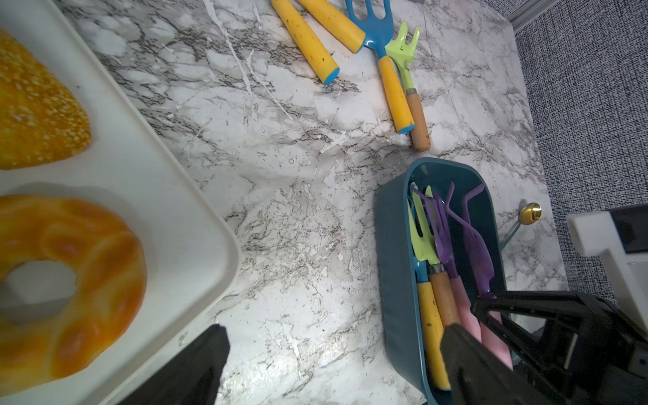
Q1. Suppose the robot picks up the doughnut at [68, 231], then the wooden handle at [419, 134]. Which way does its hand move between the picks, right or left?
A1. right

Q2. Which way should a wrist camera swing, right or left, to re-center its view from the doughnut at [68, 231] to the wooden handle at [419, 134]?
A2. right

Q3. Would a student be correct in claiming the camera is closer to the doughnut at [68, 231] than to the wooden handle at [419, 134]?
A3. yes

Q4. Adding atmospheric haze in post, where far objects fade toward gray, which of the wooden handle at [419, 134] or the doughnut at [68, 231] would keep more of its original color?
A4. the doughnut

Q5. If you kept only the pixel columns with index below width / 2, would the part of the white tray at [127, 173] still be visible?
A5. yes

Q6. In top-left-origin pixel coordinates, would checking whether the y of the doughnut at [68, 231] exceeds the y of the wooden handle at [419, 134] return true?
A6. yes

